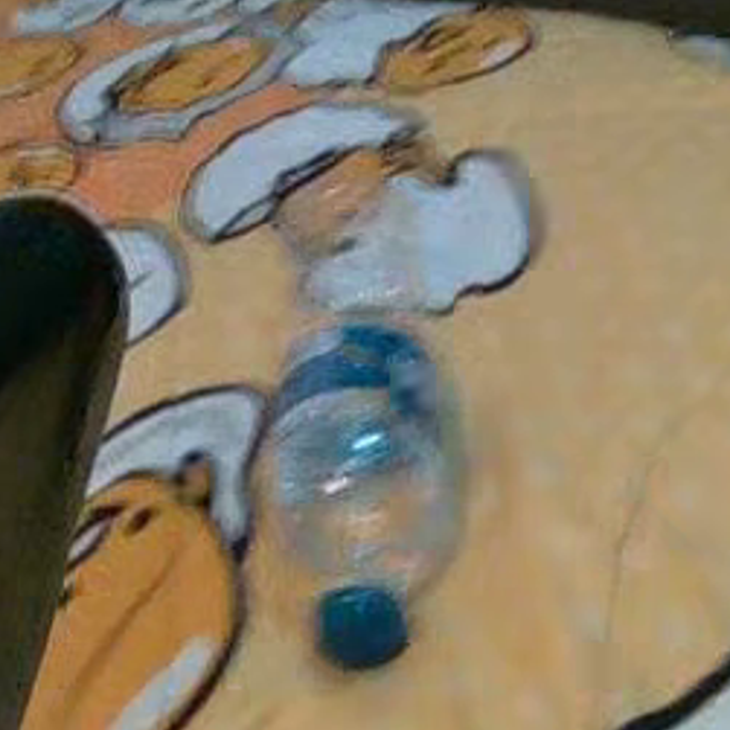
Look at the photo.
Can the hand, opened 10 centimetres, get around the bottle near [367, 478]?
Yes.
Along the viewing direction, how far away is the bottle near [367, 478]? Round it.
16 inches.
